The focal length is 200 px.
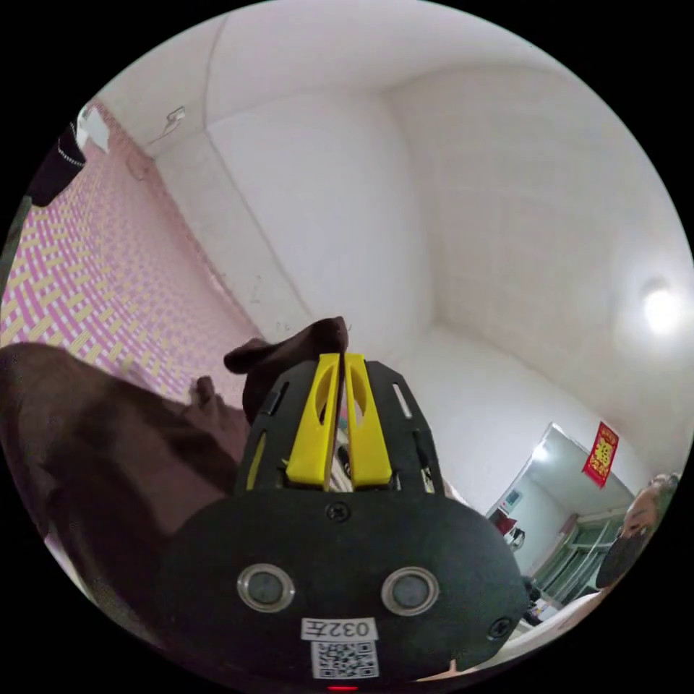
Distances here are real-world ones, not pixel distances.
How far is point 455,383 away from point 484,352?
58.7cm

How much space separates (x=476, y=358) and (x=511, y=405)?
2.344ft

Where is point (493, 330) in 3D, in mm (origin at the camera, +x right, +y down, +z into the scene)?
(1723, -297, 2091)

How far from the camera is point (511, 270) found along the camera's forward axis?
148.8cm

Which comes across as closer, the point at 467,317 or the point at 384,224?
the point at 384,224

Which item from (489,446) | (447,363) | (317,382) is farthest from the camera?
(447,363)

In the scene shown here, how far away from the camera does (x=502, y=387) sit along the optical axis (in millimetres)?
1872

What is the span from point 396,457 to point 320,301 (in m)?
1.79

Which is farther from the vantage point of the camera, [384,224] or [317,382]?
[384,224]

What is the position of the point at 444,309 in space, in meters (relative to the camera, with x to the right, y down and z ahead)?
(1.289, -0.624, 2.571)

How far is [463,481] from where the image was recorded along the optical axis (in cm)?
150.1

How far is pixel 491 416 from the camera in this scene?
1.76 metres

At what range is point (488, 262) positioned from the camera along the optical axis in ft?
5.41

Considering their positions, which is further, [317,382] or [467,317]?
[467,317]

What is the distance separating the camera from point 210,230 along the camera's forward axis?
1039 millimetres

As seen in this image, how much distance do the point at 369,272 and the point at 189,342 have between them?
1.68 metres

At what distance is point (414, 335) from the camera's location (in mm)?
2684

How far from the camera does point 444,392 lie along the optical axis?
2.14m

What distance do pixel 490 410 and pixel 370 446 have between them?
7.651 ft

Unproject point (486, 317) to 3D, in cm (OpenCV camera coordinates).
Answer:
(161.6, -43.8, 207.4)

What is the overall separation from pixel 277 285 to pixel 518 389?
2633 mm

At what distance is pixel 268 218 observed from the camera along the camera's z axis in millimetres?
1199

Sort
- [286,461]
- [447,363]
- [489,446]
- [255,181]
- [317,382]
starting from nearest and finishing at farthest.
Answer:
[286,461], [317,382], [255,181], [489,446], [447,363]
